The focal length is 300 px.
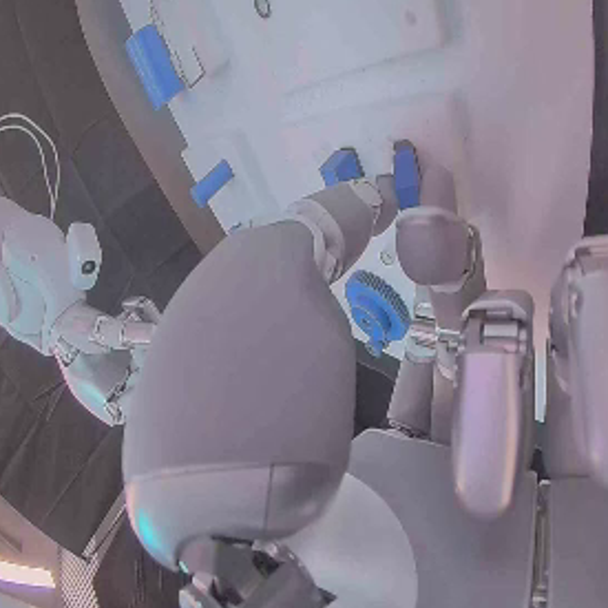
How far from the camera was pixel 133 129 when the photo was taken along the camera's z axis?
531 millimetres

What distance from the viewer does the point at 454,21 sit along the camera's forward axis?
2.90 inches

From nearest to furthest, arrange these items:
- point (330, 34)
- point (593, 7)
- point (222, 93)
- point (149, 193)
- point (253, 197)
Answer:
point (593, 7) → point (330, 34) → point (222, 93) → point (253, 197) → point (149, 193)

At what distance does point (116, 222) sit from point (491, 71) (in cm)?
120.6

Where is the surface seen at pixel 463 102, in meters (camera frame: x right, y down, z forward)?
(0.058, -0.062, 0.091)

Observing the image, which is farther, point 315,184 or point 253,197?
point 253,197

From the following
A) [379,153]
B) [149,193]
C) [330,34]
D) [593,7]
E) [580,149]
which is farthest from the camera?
[149,193]

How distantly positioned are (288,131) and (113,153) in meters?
1.054

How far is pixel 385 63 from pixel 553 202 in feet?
0.277

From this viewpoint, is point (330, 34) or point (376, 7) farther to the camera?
point (330, 34)

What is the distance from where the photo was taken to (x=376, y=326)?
0.747ft

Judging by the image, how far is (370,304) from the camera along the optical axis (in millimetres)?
224

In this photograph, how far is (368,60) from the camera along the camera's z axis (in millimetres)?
103

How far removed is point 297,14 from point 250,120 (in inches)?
3.93

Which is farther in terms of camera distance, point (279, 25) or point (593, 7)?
point (279, 25)

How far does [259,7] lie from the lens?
124 millimetres

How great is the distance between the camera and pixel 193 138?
1.014 ft

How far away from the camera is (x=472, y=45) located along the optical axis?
7.5cm

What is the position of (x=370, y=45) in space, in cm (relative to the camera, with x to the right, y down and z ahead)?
(2.2, -8.1, 9.7)

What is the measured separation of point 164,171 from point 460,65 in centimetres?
56.9

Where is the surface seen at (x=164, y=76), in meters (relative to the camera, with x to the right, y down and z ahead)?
(-0.136, -0.159, 0.233)

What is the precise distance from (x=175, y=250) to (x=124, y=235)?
0.747 ft

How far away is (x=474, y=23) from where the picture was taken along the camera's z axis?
0.070 metres
